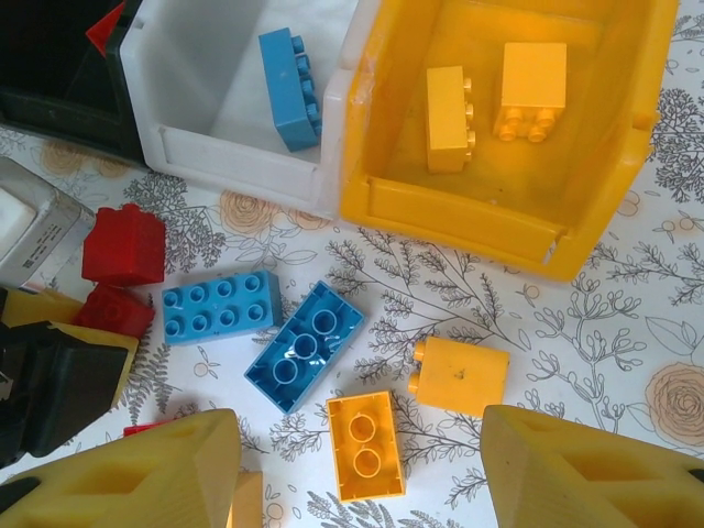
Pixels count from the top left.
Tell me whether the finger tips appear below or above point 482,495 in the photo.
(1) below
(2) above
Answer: 2
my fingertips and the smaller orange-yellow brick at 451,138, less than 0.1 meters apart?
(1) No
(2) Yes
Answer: 1
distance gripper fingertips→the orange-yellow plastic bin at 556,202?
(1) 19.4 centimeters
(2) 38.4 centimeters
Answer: 1
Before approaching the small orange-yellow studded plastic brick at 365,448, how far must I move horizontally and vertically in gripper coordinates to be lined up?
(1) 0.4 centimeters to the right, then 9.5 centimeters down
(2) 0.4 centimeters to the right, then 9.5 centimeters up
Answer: 1
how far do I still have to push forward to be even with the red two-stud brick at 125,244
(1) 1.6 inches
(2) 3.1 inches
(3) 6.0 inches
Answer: 3
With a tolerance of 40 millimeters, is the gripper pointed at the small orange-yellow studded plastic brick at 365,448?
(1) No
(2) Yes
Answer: 1
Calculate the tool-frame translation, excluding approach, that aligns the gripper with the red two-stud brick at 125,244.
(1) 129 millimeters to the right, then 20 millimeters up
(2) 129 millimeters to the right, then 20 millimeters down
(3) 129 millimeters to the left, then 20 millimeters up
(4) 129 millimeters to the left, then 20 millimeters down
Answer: 4
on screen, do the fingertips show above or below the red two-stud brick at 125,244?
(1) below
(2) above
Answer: 1
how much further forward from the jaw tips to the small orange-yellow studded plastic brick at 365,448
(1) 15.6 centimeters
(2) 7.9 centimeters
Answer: 2
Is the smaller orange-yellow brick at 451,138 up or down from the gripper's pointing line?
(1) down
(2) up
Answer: 2
